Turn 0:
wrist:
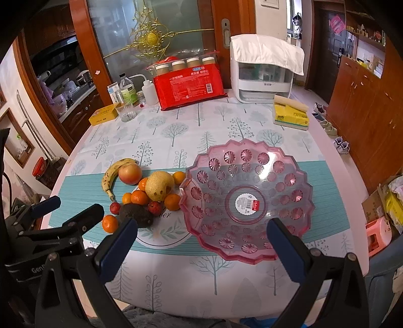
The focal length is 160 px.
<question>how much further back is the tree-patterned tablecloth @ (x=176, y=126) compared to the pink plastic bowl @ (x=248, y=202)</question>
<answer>approx. 7.9 in</answer>
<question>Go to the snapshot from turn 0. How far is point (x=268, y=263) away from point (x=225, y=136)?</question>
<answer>approx. 14.9 in</answer>
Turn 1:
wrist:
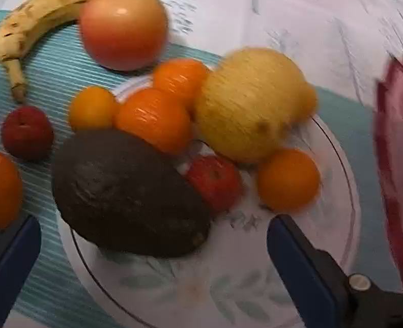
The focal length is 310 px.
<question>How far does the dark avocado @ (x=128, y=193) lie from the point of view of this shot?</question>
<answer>approx. 5.1 in</answer>
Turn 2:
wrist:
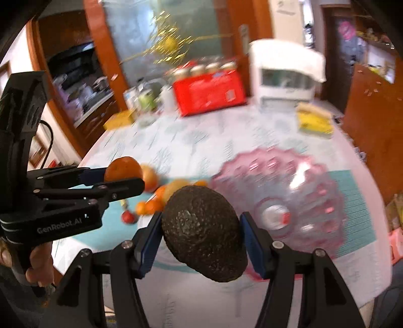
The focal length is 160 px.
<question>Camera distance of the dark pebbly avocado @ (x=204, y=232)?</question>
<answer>approx. 3.3 in</answer>
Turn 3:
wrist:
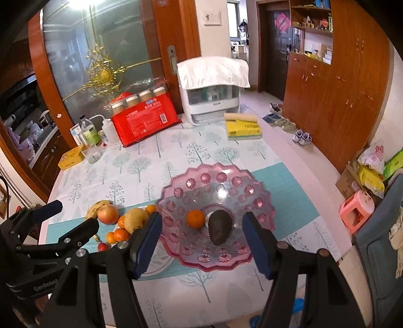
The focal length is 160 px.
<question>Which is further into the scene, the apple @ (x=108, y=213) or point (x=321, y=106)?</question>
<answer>point (x=321, y=106)</answer>
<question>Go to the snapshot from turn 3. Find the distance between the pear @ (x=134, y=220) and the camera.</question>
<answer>approx. 13.1 in</answer>
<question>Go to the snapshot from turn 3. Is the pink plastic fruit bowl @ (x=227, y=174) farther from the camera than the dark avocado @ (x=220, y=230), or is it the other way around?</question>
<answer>the pink plastic fruit bowl</answer>
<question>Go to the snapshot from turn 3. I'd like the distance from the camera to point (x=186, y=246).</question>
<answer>approx. 12.2 in</answer>
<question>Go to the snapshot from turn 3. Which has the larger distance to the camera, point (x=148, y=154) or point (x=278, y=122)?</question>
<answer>point (x=278, y=122)</answer>
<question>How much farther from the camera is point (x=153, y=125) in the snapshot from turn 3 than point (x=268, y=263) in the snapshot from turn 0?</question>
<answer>15.2 in</answer>
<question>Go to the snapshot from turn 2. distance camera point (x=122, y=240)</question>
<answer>approx. 11.8 in</answer>
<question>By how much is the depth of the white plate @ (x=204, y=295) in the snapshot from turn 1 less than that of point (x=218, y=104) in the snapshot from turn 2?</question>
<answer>16.4 in</answer>
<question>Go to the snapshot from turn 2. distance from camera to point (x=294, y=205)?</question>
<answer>approx. 11.1 in</answer>
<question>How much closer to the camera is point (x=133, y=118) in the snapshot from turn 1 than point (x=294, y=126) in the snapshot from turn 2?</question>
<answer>11.9 in</answer>
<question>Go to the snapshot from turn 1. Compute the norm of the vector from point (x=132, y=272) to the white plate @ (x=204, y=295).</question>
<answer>approx. 1.6 in</answer>
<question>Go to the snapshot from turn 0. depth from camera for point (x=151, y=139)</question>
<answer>approx. 20.1 in</answer>
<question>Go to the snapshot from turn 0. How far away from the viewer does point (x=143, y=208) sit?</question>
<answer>approx. 12.6 in</answer>
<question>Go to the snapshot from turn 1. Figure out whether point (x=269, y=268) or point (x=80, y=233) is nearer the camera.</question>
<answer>point (x=80, y=233)</answer>
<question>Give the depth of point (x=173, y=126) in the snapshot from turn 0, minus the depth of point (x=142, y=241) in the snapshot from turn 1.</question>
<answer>15.9 in</answer>
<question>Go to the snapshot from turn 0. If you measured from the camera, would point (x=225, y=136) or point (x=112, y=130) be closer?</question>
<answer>point (x=225, y=136)</answer>
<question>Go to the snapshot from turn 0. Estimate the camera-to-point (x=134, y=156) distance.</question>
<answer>approx. 18.6 in</answer>
